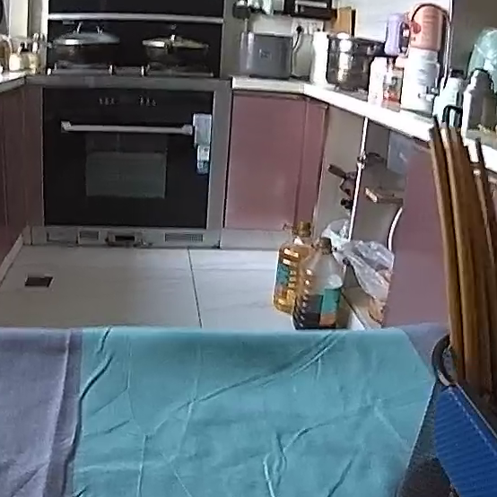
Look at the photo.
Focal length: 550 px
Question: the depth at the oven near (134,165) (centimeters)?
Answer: Measured from the camera, the oven near (134,165) is 243.1 cm away.

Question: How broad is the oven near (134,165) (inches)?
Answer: Edge to edge, the oven near (134,165) spans 32.6 in.

